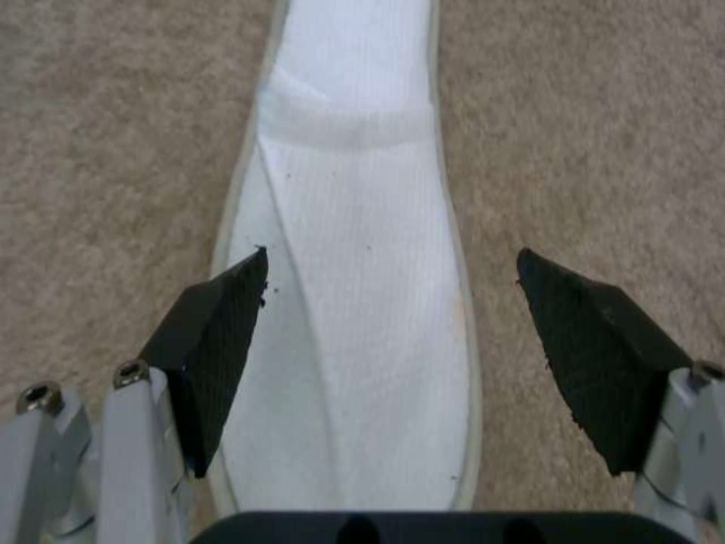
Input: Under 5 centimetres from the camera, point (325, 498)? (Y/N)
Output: N.
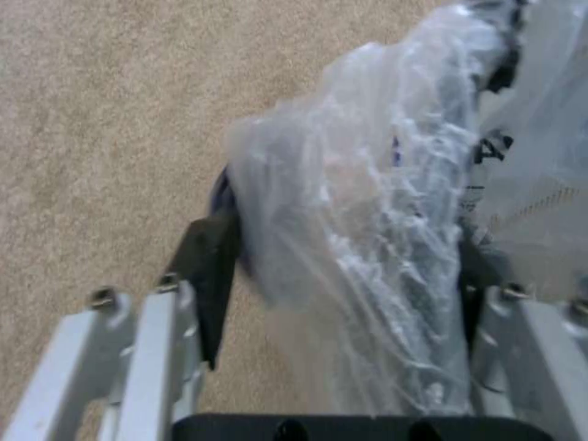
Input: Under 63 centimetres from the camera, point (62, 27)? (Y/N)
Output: Y.
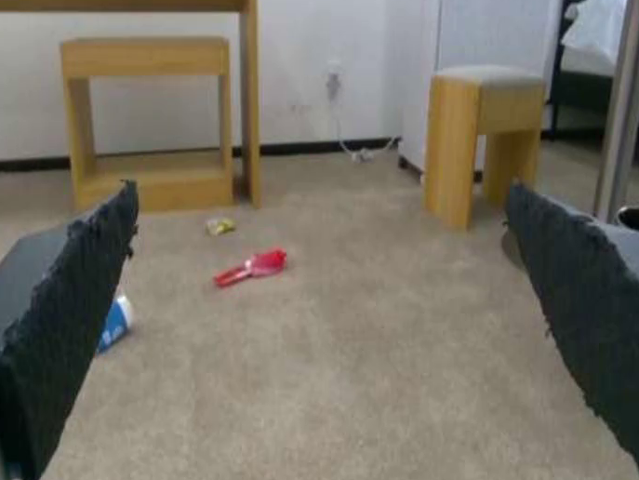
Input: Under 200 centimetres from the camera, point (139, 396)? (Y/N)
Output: Y.
